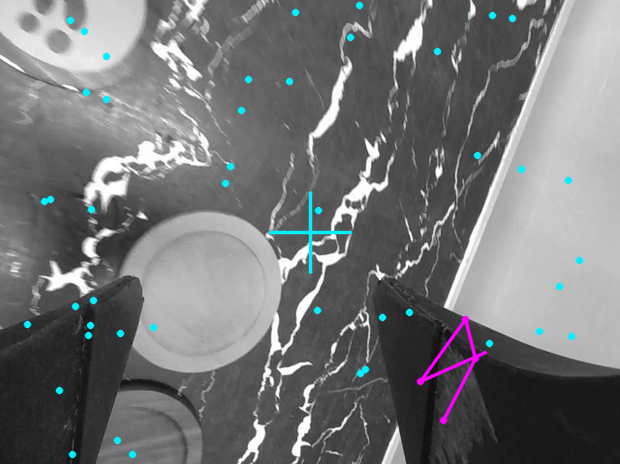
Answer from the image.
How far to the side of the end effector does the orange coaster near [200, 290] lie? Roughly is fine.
Left by 0.03 m.
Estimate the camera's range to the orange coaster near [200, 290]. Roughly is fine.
0.22 m.
